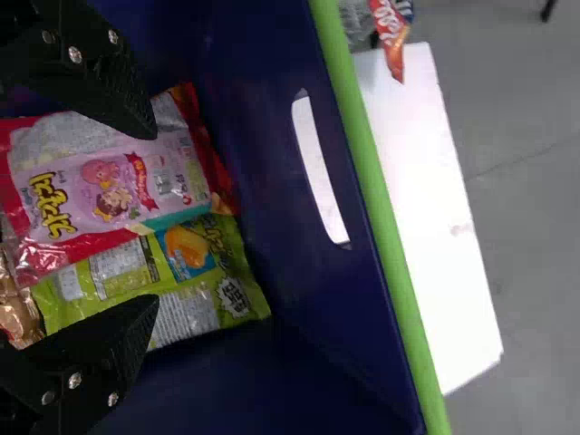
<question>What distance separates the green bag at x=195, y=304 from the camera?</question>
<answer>About 41.5 centimeters.</answer>
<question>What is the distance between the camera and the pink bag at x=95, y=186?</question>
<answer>About 36.6 centimeters.</answer>
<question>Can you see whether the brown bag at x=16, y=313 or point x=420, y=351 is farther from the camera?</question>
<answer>The brown bag at x=16, y=313.</answer>
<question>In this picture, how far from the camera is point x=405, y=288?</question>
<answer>About 21.6 centimeters.</answer>
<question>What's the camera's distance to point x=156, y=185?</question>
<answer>About 38.7 centimeters.</answer>
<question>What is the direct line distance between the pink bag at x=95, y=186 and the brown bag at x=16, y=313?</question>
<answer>About 16.0 centimeters.</answer>
